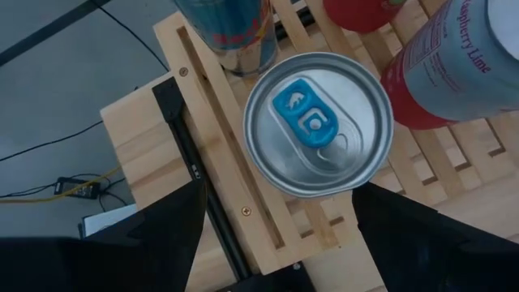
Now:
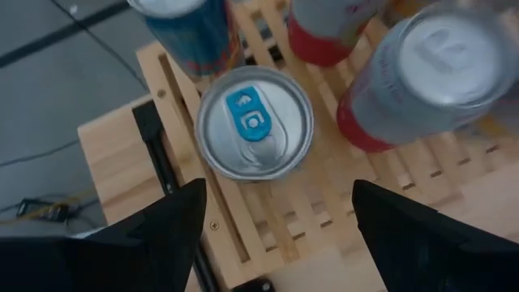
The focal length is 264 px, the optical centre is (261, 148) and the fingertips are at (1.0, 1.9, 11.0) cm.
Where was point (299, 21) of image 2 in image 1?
out of view
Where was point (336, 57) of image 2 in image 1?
[381, 20]
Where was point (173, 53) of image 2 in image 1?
[195, 25]
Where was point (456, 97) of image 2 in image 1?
out of view
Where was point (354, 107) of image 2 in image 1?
[408, 80]
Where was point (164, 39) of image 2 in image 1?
[186, 8]
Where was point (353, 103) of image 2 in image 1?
[407, 75]
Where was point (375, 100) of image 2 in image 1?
[442, 70]
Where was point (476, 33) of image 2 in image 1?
out of view
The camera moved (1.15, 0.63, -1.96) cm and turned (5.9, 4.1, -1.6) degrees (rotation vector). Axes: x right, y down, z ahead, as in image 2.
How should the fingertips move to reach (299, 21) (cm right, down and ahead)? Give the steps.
Same point in image 1: out of view, so can't triangulate
Estimated depth ≈ 20.3 cm
Right of the camera ≈ 3.0 cm
Down from the camera ≈ -9.9 cm
From the fingertips = (right, down, depth) − fingertips = (3.0, -9.9, 20.3) − (1.0, 1.9, 11.0) = (2.0, -11.8, 9.3) cm
If I closed now, would that point be between the fingertips? no
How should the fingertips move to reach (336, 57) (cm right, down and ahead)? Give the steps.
Same point in image 1: (381, 20)
Lens distortion: small
Corrected for the turn = (381, 20) rotated by (-5.9, -4.1, 1.6) degrees = (357, 58)
Disparity in x = 357 − 336 = 21 px
Pixels from centre = 357 − 261 = 96 px
Depth = (focal length × move right − pixels from centre × move ahead) / disparity = (264 × 1.15 − 96 × (-1.96)) / 21 = (303.6 − (-188.16)) / 21 = 491.76 / 21 = 23.4 cm
Right of the camera ≈ 6.8 cm
Down from the camera ≈ -8.1 cm
From the fingertips = (right, down, depth) − fingertips = (6.8, -8.1, 23.4) − (1.0, 1.9, 11.0) = (5.8, -10.0, 12.4) cm
If I closed now, would that point be between the fingertips? no
